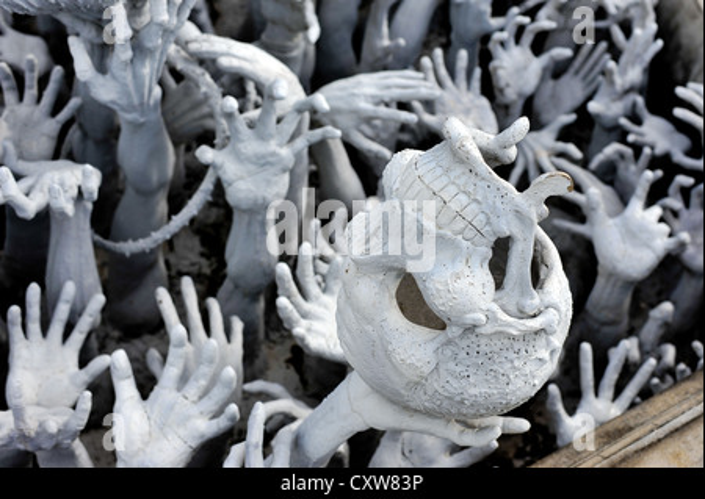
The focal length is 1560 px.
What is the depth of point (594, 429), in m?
2.09
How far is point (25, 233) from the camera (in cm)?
214.9
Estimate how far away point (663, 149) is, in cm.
246.1
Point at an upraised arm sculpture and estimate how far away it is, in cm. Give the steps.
Pixel: (253, 199)
Edges: (246, 358), (278, 80)
Size in pixels = √((278 - 246)² + (358 - 80)²) = 280 px
Real size ≈ 36.0 cm
Distance = focal length × real size / size in pixels = 1560 × 36.0 / 280 = 200.6 cm
